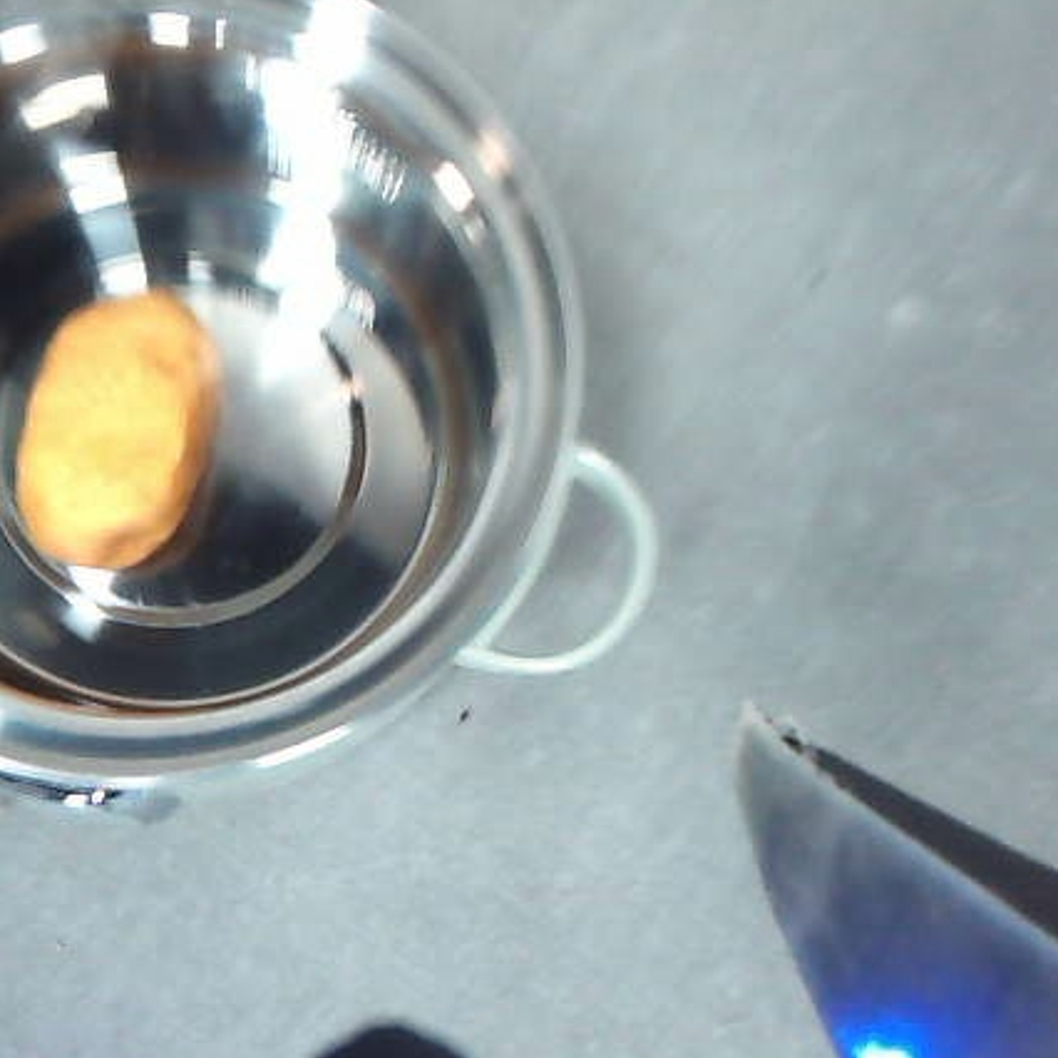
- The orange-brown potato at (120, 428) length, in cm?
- 8.6 cm
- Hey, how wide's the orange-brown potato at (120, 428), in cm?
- 5.6 cm
